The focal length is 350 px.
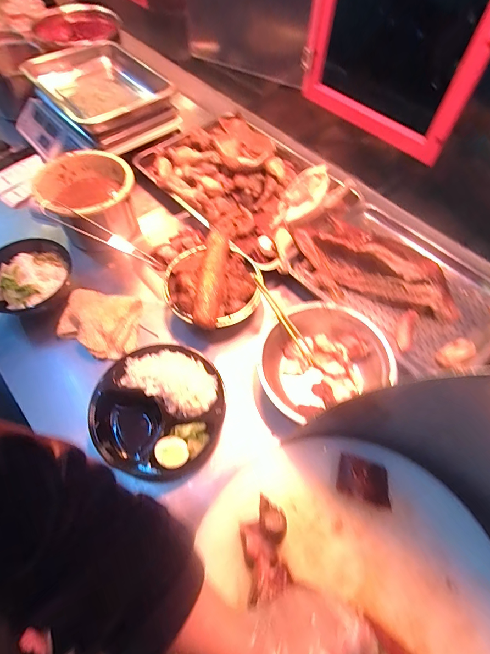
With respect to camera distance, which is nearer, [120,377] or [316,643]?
[316,643]

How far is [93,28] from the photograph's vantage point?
1152mm

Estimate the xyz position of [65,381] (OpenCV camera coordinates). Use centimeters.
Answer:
(-32.4, 9.9, 62.6)

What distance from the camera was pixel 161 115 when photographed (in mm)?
884

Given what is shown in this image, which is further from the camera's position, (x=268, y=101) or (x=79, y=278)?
(x=268, y=101)

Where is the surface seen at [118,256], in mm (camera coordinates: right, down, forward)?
(-281, -156, 773)

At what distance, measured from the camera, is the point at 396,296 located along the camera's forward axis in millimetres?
655

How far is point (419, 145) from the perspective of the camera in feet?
2.118

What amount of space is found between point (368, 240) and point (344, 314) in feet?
0.519

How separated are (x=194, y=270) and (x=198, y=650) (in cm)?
54.3

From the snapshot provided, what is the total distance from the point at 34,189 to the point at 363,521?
0.827m

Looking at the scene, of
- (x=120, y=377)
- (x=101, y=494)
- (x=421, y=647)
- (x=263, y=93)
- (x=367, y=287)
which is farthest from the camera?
(x=263, y=93)

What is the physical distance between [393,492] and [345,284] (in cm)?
37.7

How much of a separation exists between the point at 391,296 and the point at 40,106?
106.0cm

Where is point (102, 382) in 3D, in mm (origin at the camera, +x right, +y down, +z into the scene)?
(-234, 92, 571)

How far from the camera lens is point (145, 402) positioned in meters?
0.576

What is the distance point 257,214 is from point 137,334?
414 mm

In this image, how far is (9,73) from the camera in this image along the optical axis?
0.945 meters

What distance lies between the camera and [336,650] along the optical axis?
0.292 meters

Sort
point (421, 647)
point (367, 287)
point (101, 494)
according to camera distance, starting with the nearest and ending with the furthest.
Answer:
point (101, 494), point (421, 647), point (367, 287)

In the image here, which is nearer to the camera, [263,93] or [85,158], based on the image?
[85,158]

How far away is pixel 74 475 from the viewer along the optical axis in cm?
26.6

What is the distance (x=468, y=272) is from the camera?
0.757 m
